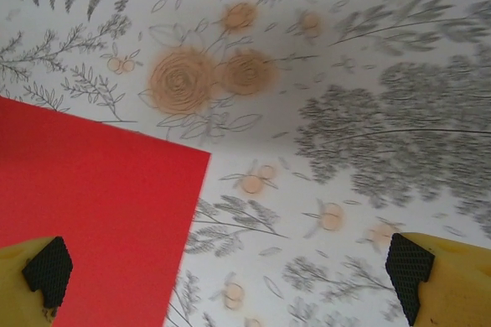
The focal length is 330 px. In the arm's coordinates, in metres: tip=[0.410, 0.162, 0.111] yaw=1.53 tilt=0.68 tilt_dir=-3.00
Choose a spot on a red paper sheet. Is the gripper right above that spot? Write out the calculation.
Red paper sheet: pixel (41, 172)
Where the gripper would land: (252, 225)
Gap right in the image ~ -0.134 m
Gap up in the image ~ 0.034 m
Image right, in the arm's axes = (cos(yaw), sin(yaw)) = (cos(1.53), sin(1.53)) = (0.041, 0.999)
Image up, in the arm's axes = (-sin(yaw), cos(yaw)) = (-0.999, 0.041)
Move = gap right * image right + gap up * image up = -0.134 * (0.041, 0.999) + 0.034 * (-0.999, 0.041) = (-0.039, -0.132) m
Target = tip + move = (0.410, 0.162) + (-0.039, -0.132) = (0.371, 0.030) m
Distance to move = sqrt((-0.039)**2 + (-0.132)**2) = 0.138 m
Lined up (within 0.02 m)? 0.138 >= 0.02, so no
